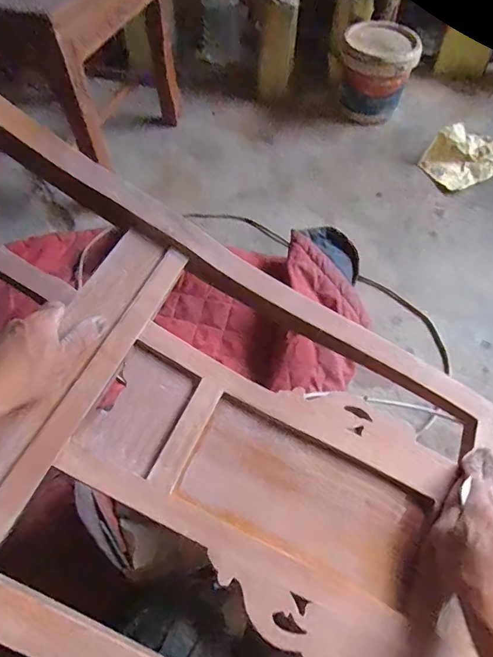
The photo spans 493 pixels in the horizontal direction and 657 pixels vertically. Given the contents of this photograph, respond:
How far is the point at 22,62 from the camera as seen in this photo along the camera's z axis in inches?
48.25

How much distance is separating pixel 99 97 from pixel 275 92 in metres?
0.486

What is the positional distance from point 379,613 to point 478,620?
0.086 metres

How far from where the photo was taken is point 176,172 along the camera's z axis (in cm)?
100.4

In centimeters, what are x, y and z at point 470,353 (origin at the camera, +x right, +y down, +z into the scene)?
(43.5, 4.9, 86.8)

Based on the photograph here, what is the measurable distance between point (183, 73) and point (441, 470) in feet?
4.376

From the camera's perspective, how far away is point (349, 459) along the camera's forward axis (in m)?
0.500

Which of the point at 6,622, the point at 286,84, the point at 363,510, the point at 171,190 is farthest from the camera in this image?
the point at 286,84

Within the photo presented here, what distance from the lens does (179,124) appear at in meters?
1.234

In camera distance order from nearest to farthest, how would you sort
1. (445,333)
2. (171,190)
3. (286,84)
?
(445,333)
(171,190)
(286,84)

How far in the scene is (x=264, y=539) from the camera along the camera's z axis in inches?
17.65

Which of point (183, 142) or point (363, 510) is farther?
point (183, 142)

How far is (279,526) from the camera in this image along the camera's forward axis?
18.04 inches

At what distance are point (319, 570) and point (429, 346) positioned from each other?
1.815 ft

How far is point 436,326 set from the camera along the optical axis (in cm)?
89.5

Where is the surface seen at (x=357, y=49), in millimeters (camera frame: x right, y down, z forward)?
(276, -695, 1108)

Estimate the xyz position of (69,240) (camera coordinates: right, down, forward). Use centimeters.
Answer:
(-37.7, -18.7, 95.1)

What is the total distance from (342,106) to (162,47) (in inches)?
19.04

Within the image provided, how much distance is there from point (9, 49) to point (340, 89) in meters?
0.875

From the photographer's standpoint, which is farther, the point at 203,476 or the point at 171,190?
the point at 171,190

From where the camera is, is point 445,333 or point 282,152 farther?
point 282,152

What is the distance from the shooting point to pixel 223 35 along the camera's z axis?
1.307 metres

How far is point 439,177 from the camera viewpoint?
3.671 feet
